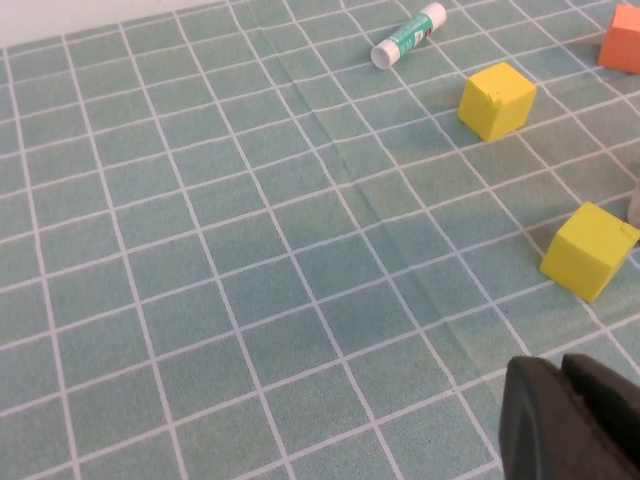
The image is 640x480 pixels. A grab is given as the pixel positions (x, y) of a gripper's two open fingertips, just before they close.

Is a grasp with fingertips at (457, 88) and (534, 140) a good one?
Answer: Yes

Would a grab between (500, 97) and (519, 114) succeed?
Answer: No

